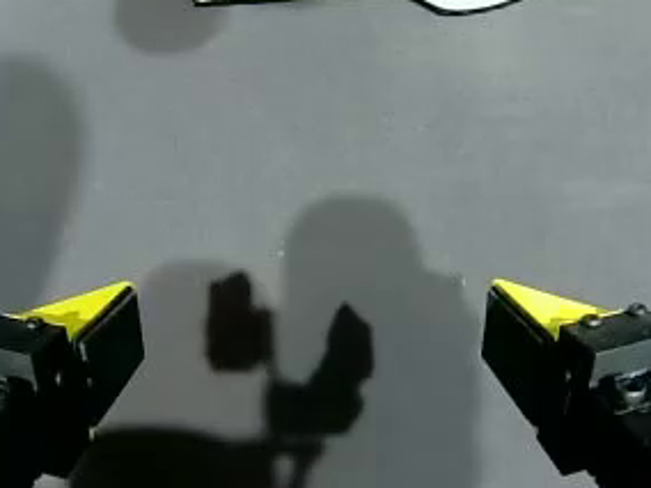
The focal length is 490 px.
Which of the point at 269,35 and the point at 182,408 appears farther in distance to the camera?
the point at 269,35

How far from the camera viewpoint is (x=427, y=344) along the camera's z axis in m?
0.255

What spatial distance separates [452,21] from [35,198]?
274 millimetres

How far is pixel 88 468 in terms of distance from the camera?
22.9cm

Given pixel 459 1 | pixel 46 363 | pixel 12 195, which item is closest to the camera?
pixel 46 363

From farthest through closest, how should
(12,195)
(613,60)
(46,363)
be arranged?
(613,60) → (12,195) → (46,363)

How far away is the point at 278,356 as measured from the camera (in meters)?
0.247

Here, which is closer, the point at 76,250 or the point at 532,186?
the point at 76,250

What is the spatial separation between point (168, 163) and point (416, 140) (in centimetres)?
13.7

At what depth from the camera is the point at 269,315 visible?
0.814 ft

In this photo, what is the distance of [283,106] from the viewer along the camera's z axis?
0.258m

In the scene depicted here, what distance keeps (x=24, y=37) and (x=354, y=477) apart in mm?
325

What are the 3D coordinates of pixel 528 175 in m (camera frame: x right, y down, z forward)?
(0.121, -0.036, 0.270)

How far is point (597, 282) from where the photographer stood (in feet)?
0.883

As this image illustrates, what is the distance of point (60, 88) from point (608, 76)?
1.182ft

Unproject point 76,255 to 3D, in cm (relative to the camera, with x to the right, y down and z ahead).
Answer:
(-13.3, 1.2, 23.9)

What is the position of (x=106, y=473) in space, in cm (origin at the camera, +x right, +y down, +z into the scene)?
(-11.6, 13.5, 23.1)

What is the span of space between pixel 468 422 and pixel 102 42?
306 millimetres

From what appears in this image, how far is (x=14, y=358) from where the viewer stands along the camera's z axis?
0.226 feet

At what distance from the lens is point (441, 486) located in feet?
0.817

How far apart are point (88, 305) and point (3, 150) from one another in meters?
0.205

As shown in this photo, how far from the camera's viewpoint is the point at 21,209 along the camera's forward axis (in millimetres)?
238
